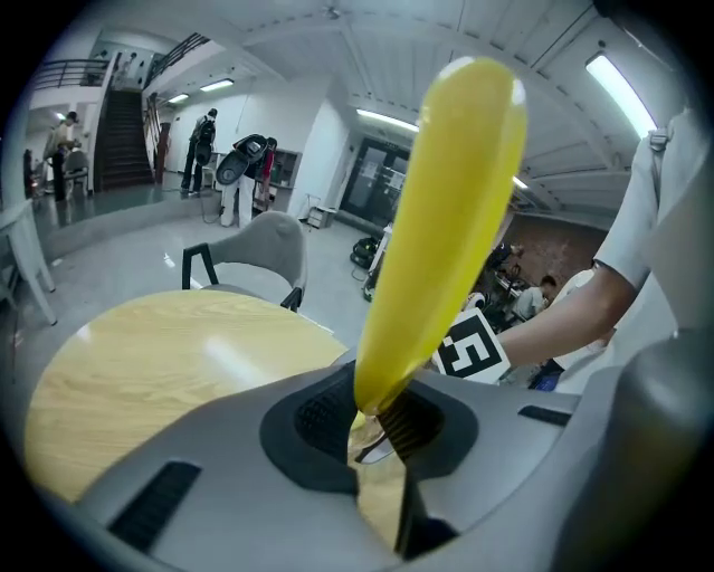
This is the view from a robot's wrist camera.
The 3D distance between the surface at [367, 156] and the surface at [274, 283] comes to 468 cm.
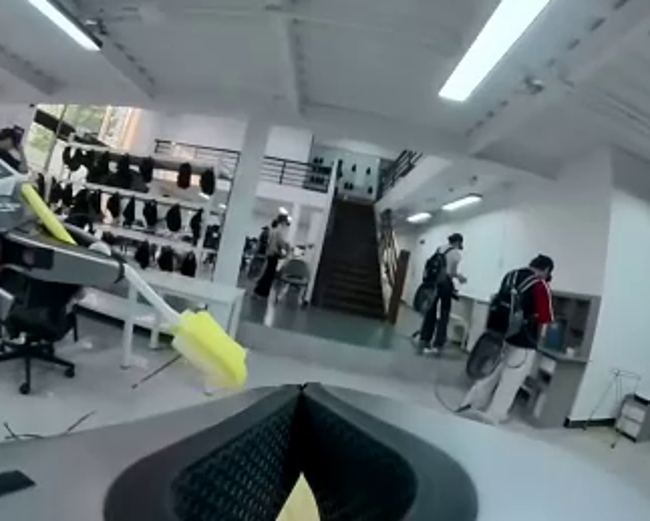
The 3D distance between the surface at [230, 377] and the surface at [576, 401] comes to 355 cm.
